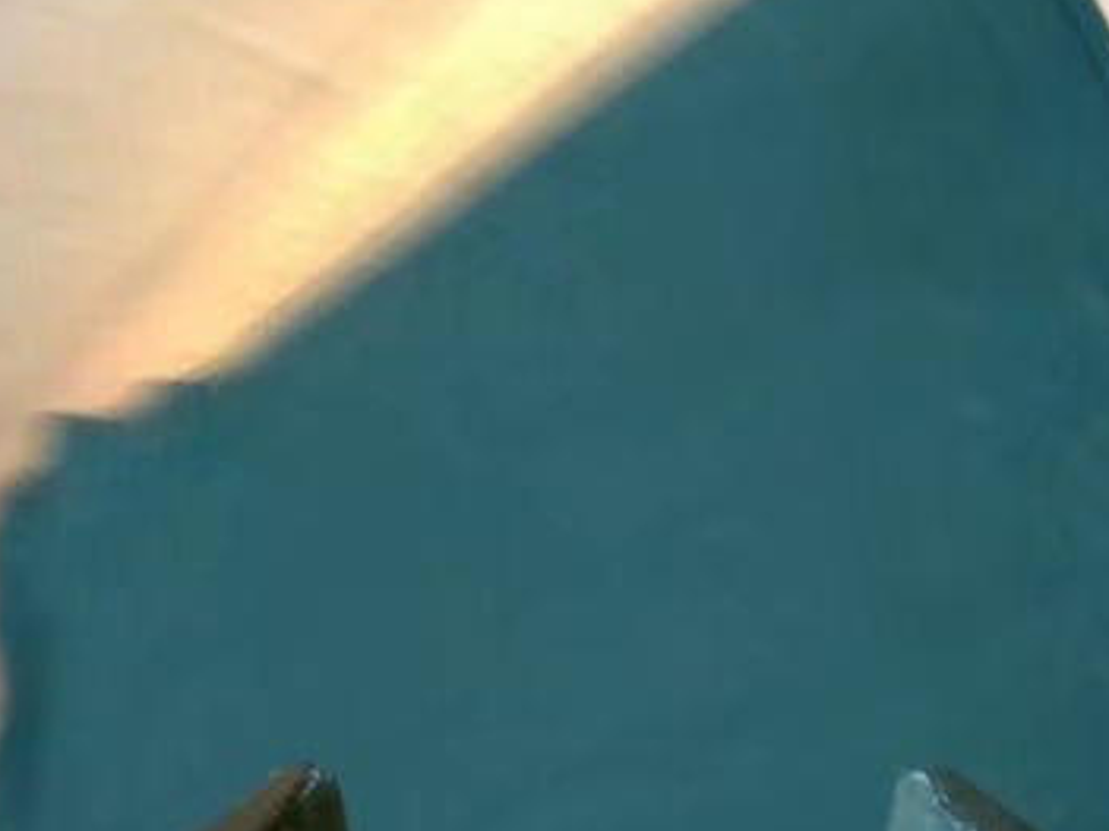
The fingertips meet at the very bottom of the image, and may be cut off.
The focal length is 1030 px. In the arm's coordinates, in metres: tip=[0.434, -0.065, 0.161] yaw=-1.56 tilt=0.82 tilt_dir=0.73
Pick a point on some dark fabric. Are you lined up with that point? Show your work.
Dark fabric: pixel (788, 481)
Spot straight below the gripper: (1057, 693)
Gap right in the picture ≈ -0.070 m
Gap up in the picture ≈ 0.056 m
Picture right, in the arm's axes = (cos(yaw), sin(yaw)) = (cos(-1.56), sin(-1.56)) = (0.011, -1.000)
Picture up, in the arm's axes = (-sin(yaw), cos(yaw)) = (1.000, 0.011)
Move = gap right · picture right + gap up · picture up = -0.070 · (0.011, -1.000) + 0.056 · (1.000, 0.011) = (0.055, 0.071) m
Goal = tip + move = (0.434, -0.065) + (0.055, 0.071) = (0.489, 0.006) m
Distance to move = √(0.055² + 0.071²) = 0.090 m
Lined up (within 0.02 m)? 0.090 ≥ 0.02, so no
